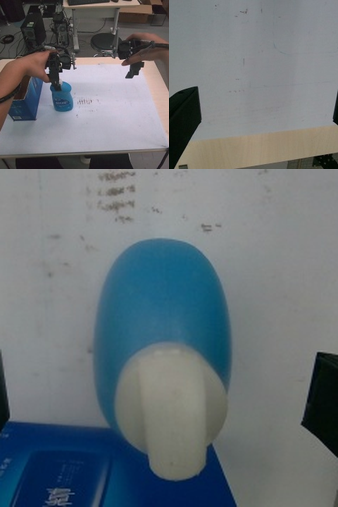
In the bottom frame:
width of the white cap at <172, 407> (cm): 3.2
